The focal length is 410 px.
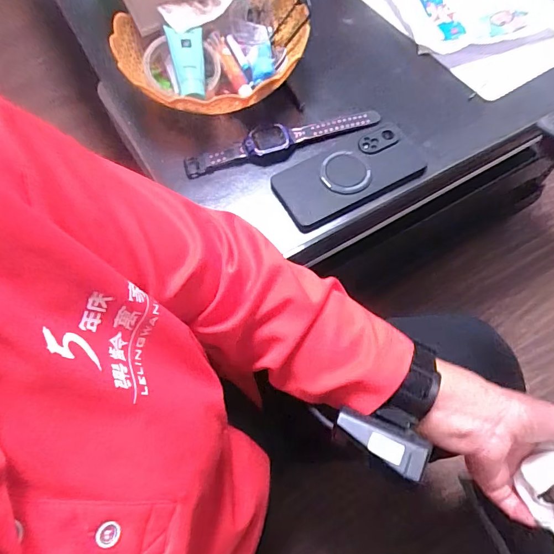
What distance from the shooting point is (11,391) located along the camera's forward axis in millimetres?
181

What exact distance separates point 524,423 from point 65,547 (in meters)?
0.311

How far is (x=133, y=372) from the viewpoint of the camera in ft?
0.735

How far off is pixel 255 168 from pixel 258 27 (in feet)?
0.728

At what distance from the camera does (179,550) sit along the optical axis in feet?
0.767

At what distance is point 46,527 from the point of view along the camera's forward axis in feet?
0.614

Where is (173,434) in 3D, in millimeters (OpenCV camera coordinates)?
(-59, 90, 236)

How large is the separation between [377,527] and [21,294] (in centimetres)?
72.4

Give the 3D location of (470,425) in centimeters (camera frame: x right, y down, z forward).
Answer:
(14.6, 11.2, 31.0)

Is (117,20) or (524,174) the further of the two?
(524,174)

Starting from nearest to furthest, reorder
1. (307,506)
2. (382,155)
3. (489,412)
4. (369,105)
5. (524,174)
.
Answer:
(489,412) < (382,155) < (369,105) < (307,506) < (524,174)

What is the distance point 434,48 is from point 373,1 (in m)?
0.144

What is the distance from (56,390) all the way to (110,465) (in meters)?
0.051

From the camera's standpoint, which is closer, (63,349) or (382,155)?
(63,349)

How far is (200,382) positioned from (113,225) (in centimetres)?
11.1

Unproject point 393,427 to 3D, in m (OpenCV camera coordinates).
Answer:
(0.086, 0.111, 0.302)

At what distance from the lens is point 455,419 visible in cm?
30.9

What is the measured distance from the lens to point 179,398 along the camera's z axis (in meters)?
0.247

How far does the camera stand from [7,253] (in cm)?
17.7

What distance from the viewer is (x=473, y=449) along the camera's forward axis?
31.5cm

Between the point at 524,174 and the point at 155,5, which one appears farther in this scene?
the point at 524,174

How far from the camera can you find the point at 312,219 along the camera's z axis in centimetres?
42.4

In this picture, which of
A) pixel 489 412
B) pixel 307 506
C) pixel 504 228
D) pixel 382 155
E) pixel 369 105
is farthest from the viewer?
pixel 504 228
